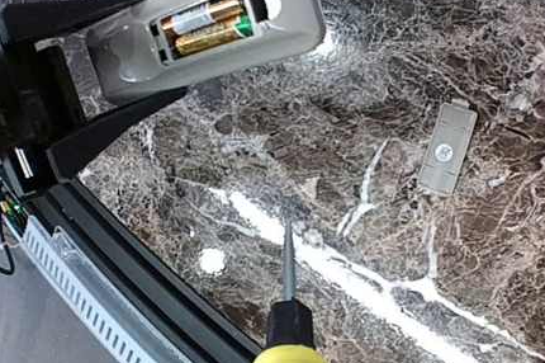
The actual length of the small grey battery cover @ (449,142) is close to 59 mm.
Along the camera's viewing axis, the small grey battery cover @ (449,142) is 257 mm out.
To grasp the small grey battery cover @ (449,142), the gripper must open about 24 mm.
